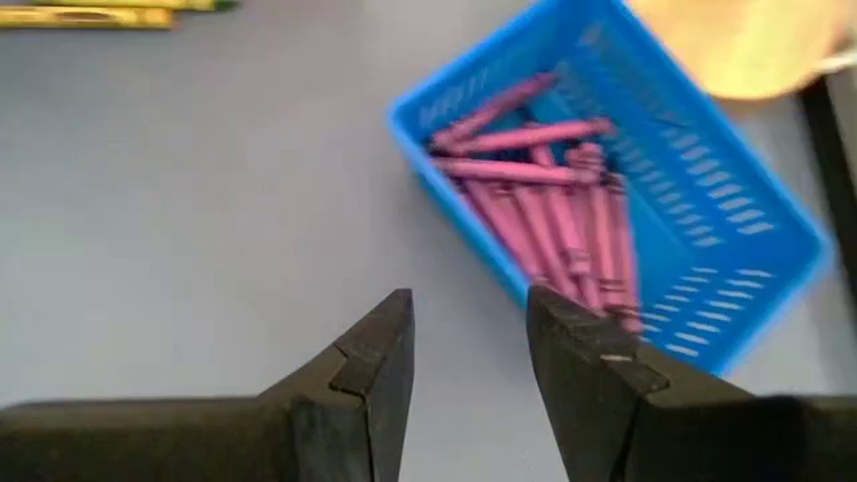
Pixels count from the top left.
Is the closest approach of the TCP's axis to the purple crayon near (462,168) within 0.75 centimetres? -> No
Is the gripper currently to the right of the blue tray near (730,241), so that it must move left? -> No
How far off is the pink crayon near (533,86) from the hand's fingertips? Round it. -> It measures 15 centimetres.
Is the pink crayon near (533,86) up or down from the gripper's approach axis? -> Go up.
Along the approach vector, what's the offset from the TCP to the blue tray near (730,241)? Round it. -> About 9 centimetres along the axis.
